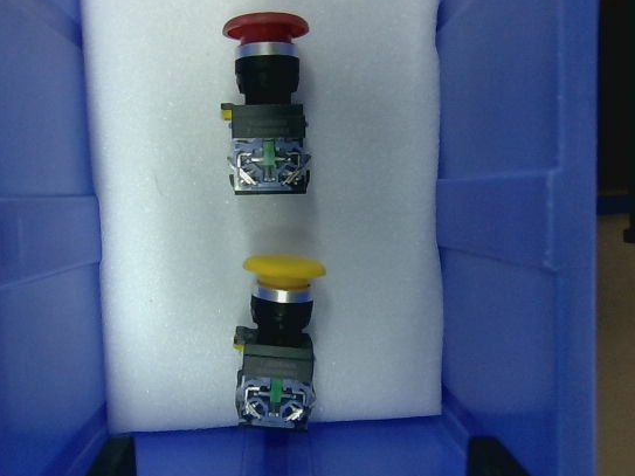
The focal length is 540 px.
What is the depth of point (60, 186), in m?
0.235
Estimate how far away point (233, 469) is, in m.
0.245
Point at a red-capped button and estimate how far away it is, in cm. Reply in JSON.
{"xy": [256, 27], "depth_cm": 23.4}
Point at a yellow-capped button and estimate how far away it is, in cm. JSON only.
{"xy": [277, 270], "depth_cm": 24.6}
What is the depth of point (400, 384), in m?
0.276
